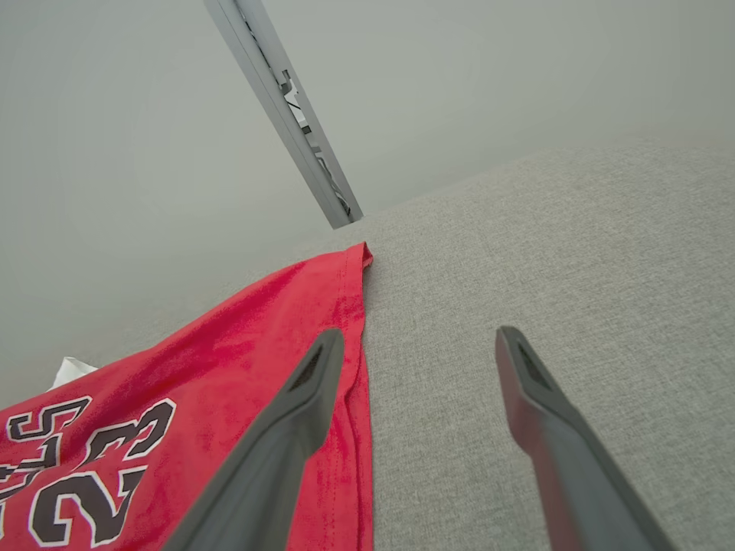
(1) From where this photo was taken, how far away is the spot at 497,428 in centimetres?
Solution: 16
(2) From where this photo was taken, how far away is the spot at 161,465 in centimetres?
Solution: 21
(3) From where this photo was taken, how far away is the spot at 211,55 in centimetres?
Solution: 59
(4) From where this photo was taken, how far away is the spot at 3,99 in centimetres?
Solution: 61
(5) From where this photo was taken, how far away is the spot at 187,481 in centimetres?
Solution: 19
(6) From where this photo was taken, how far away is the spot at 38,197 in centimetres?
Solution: 70
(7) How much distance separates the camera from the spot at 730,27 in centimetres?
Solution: 53
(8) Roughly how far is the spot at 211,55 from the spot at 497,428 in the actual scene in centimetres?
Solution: 64
